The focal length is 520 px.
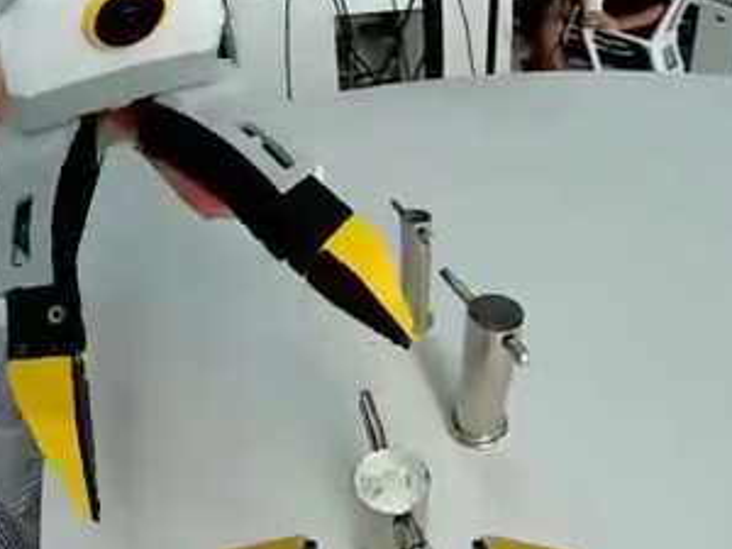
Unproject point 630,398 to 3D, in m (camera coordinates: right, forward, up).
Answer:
(0.122, 0.211, -0.055)

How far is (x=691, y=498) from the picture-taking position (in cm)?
16.6

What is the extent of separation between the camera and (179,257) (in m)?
0.32

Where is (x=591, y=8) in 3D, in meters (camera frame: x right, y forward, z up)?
(0.925, 1.796, 1.121)

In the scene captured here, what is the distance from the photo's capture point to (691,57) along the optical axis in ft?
9.13

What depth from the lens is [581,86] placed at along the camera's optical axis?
1.937 feet

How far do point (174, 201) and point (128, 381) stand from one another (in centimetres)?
18.9

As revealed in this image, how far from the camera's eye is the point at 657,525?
0.16m

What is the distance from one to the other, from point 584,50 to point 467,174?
78.22 inches

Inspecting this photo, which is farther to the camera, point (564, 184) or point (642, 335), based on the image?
point (564, 184)

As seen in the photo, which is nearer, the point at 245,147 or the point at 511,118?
the point at 245,147

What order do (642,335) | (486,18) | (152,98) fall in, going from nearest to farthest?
(152,98)
(642,335)
(486,18)

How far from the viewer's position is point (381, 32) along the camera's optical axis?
8.277 feet

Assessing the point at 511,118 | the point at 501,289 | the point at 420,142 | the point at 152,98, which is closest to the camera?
the point at 152,98

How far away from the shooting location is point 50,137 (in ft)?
0.48

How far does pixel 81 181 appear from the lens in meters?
0.16

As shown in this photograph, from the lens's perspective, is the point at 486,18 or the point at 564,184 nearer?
the point at 564,184

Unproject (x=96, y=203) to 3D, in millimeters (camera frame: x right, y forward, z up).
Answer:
(-232, 402, 65)

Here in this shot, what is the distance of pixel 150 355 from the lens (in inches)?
9.93

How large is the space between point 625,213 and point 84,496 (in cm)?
36.2

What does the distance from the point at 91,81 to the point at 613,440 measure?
24.0 centimetres

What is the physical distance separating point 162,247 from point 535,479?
0.27 meters

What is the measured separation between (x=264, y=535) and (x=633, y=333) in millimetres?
204
